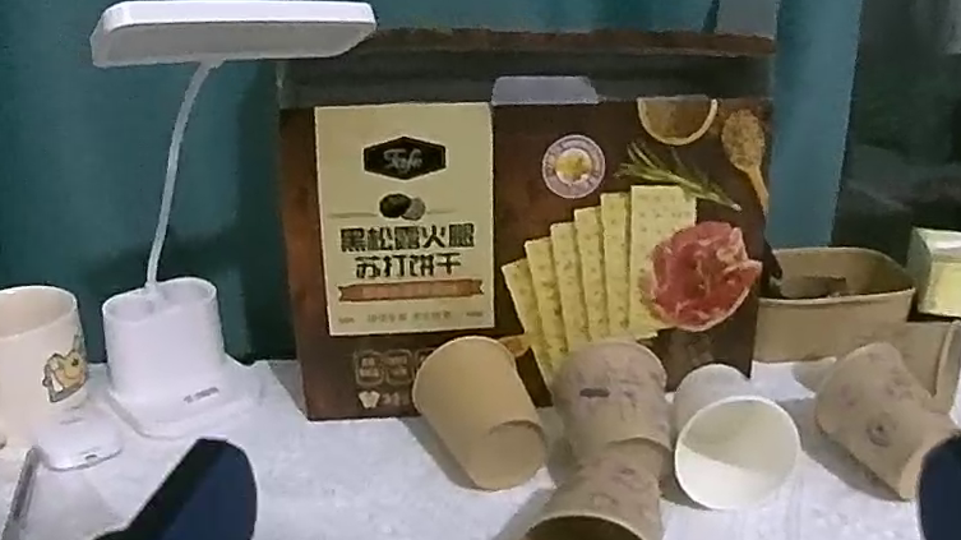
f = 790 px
### If someone looked at this image through the back of the sheet, on which side of the mug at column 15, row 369 would they see the white desk lamp, right or left?
Left

### Would moving the gripper leftward in the image take it from the white desk lamp toward the brown paper cup at column 469, row 392?
No

### Does a band rising from the image's bottom edge touch the white desk lamp before it touches the white cup at column 738, row 443?
No

### Along the image's horizontal, which way should someone push the mug to move it toward the brown paper cup at column 469, row 392, left or right?
Right

### If this image were projected onto a see-through screen, is the white cup at column 738, row 443 on the left or right for viewers behind the screen?
Left

